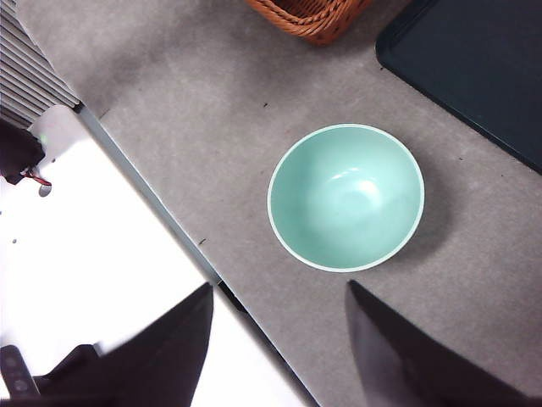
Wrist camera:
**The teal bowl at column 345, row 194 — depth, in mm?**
about 348 mm

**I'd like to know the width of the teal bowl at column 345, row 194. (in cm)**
about 11.8 cm

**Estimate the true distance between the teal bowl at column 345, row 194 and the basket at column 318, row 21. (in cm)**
about 15.6 cm

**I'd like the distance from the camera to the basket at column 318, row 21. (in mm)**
about 343 mm

